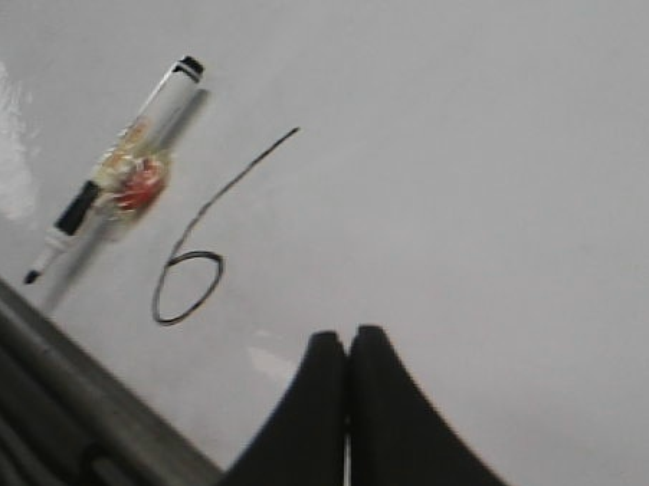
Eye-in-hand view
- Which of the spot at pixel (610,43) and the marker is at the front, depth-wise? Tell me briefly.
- The spot at pixel (610,43).
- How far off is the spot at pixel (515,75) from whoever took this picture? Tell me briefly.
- Approximately 11.5 inches.
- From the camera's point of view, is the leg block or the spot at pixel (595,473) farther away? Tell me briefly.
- There isn't a leg block in this view.
